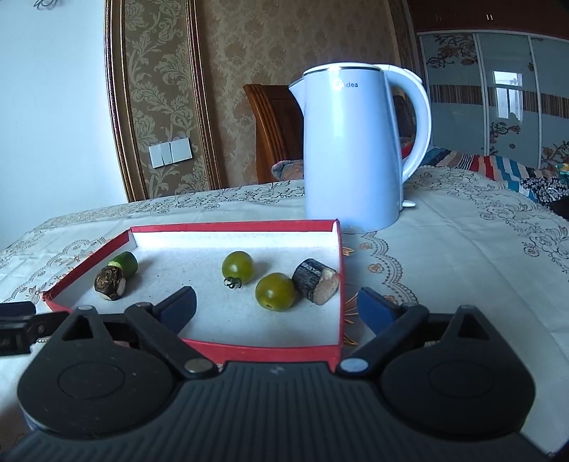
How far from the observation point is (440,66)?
96.60 inches

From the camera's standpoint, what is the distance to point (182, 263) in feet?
1.065

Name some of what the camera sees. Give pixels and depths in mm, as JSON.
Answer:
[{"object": "dark cut chunk", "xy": [315, 281], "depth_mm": 212}, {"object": "red tray", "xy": [227, 350], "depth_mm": 159}, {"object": "cucumber stub", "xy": [125, 262], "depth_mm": 292}]

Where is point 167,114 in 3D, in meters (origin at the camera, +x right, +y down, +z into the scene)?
(-0.438, -0.446, 0.941)

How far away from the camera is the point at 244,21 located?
1.072 m

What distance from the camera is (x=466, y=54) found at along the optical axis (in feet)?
6.864

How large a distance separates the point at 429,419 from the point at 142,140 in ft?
3.575

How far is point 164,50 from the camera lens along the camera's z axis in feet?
2.786

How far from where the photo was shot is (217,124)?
1143 millimetres

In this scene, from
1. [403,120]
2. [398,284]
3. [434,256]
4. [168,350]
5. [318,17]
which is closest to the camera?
[168,350]

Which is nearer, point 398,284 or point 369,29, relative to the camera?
point 398,284

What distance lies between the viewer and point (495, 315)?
0.539 ft

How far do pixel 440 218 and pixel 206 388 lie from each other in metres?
0.410

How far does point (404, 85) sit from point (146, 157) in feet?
3.056

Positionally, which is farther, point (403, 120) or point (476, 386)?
point (403, 120)

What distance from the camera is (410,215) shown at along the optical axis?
378 millimetres

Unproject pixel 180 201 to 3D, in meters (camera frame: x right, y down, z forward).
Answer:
(-0.231, -0.056, 0.610)

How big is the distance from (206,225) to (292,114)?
1100 millimetres
